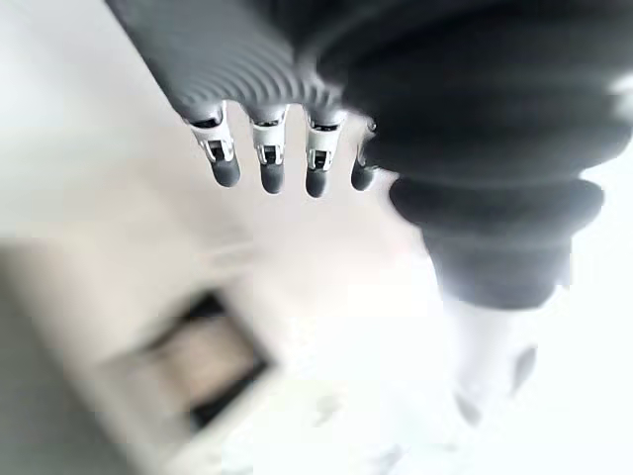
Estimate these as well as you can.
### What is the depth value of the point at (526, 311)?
approximately 4.0 inches

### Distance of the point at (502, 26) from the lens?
approximately 1.6 inches

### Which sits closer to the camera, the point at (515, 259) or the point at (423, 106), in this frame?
the point at (423, 106)

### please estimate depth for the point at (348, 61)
approximately 2.1 inches

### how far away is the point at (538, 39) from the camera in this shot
approximately 1.6 inches

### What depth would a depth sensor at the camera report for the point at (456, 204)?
approximately 3.3 inches

